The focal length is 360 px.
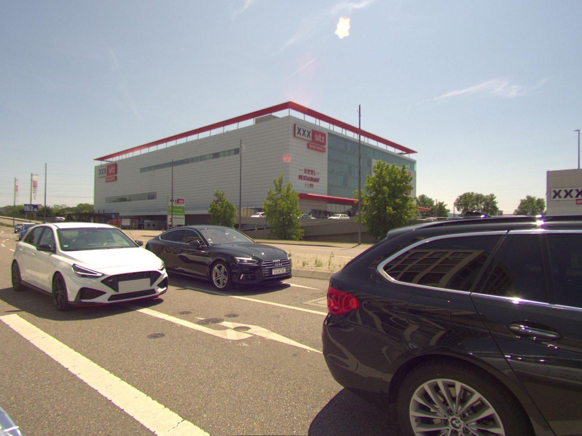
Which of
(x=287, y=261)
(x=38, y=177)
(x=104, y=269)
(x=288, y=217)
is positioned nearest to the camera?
(x=104, y=269)

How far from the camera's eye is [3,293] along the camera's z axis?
735 centimetres

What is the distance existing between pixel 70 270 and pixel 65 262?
15cm

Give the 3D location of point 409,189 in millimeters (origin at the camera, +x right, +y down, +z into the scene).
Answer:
(10587, -2484, 33364)

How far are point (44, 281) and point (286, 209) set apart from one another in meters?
36.6

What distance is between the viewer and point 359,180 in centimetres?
3096

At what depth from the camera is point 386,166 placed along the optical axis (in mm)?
34520

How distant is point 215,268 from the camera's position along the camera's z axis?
7.80 m

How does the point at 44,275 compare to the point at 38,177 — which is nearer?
the point at 44,275

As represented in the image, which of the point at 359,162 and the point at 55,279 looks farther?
the point at 359,162

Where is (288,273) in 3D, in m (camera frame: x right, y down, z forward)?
(-0.05, 1.18, 7.94)

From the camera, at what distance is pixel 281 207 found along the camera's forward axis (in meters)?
42.1

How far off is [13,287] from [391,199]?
99.5 ft

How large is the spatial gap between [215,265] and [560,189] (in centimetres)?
3337

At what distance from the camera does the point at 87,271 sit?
18.7 ft

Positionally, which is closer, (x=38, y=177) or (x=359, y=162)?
(x=359, y=162)

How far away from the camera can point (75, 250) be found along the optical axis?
20.9ft

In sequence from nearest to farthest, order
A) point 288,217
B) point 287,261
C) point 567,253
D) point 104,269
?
1. point 567,253
2. point 104,269
3. point 287,261
4. point 288,217

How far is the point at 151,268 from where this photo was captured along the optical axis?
6443 mm

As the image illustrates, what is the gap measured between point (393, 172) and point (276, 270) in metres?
29.6

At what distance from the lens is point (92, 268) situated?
5.75m

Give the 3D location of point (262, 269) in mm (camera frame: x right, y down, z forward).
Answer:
(-613, 1041, 7585)

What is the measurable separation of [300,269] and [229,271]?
2983mm
